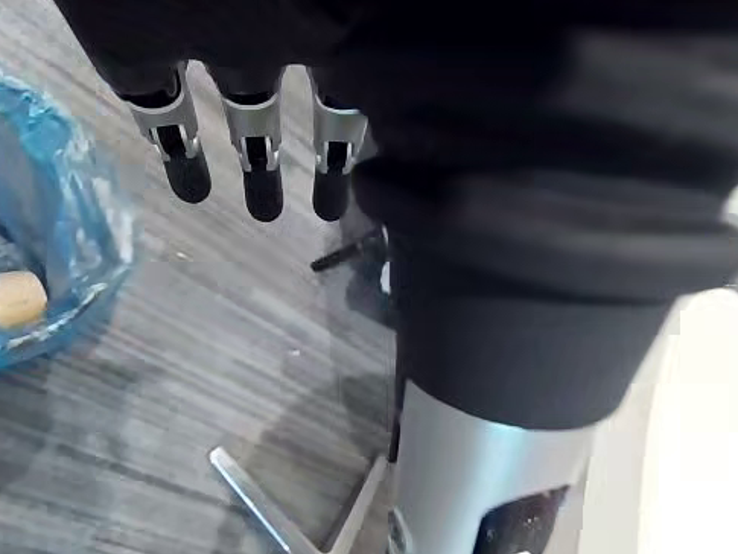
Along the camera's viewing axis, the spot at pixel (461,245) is 2 in out.
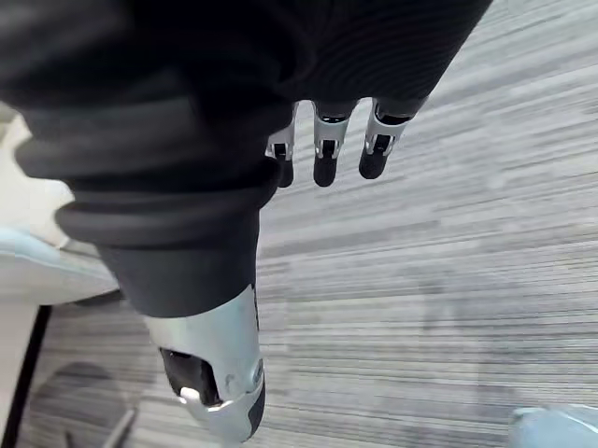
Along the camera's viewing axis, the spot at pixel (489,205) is 23 in out.
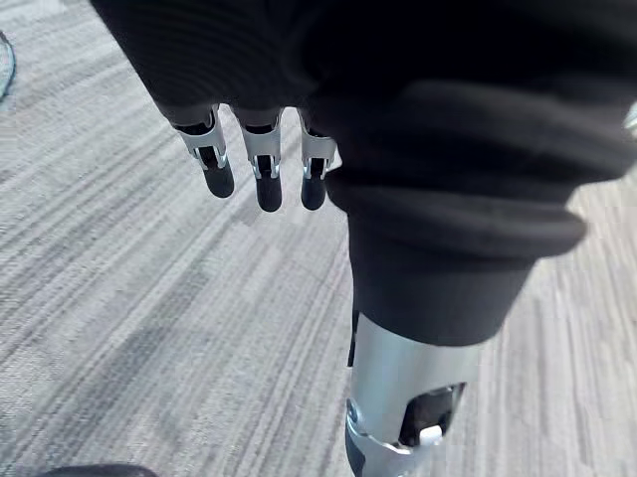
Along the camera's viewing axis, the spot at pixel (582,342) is 34 in out.
